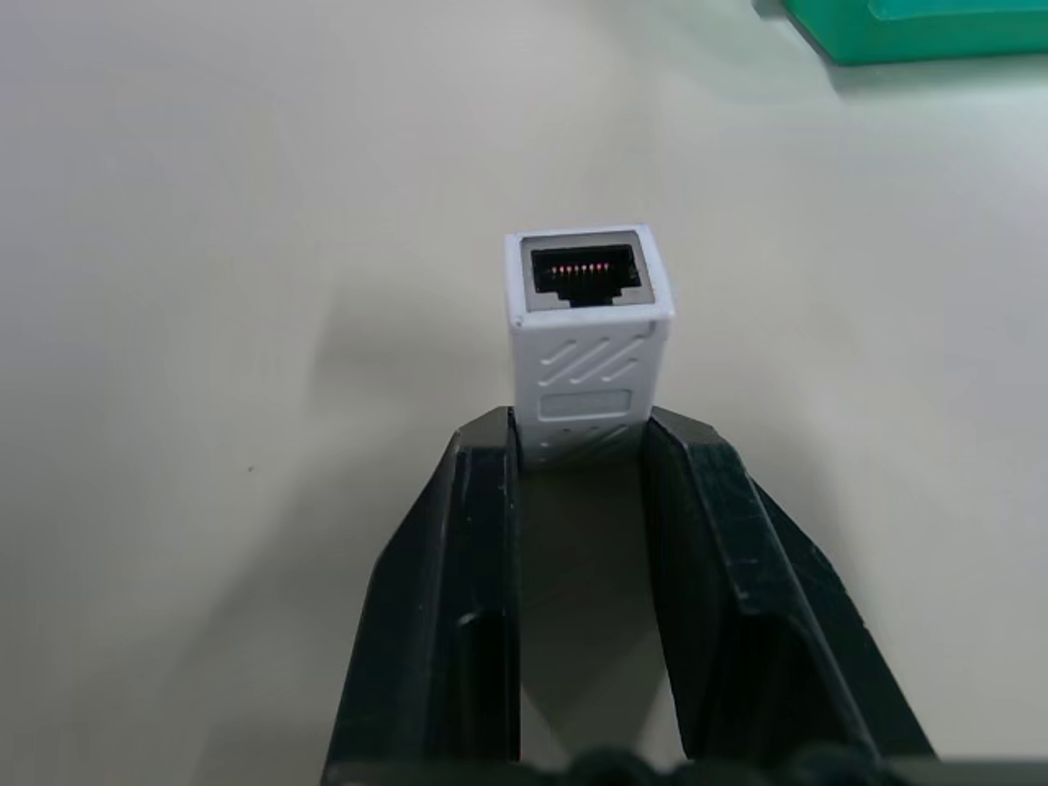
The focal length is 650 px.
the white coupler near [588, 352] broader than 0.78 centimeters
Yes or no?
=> yes
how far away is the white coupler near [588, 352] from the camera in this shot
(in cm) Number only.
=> 8.2
